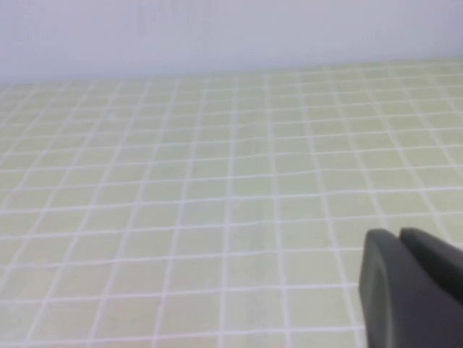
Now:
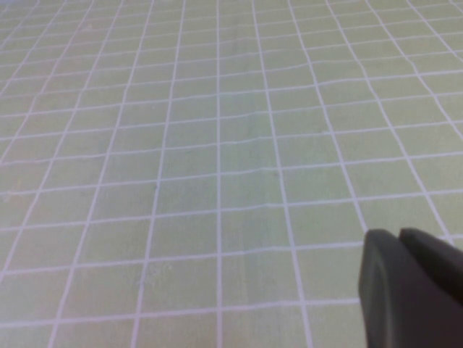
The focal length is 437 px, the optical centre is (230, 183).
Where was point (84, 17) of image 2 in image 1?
[107, 104]
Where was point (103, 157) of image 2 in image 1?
[114, 265]
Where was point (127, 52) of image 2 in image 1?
[146, 146]
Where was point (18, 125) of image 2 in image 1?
[34, 221]
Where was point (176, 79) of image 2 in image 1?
[191, 179]
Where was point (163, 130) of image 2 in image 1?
[175, 237]
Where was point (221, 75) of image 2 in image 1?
[234, 179]
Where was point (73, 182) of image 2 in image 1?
[81, 292]
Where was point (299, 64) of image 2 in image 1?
[311, 173]
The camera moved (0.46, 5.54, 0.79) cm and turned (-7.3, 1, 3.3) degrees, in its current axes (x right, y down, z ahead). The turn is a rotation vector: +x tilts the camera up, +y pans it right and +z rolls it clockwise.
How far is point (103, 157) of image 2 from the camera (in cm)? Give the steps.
In image 1: (114, 265)
Lens distortion: small
Corrected for the turn = (114, 265) rotated by (7.3, -1, -3.3) degrees = (111, 215)
Disparity in y = 215 - 157 = 58 px
Pixels from centre = 215 - 183 = 32 px
Depth = (focal length · move down - pixels from centre · move ahead) / disparity = (437 · 5.54 - 32 · 0.79) / 58 = (2420.98 - 25.28) / 58 = 2395.7 / 58 = 41.3 cm
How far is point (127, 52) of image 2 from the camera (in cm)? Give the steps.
In image 1: (146, 146)
Lens distortion: small
Corrected for the turn = (146, 146) rotated by (7.3, -1, -3.3) degrees = (133, 94)
Disparity in y = 94 - 52 = 42 px
Pixels from centre = 94 - 183 = -89 px
Depth = (focal length · move down - pixels from centre · move ahead) / disparity = (437 · 5.54 - (-89) · 0.79) / 42 = (2420.98 - (-70.31)) / 42 = 2491.29 / 42 = 59.3 cm
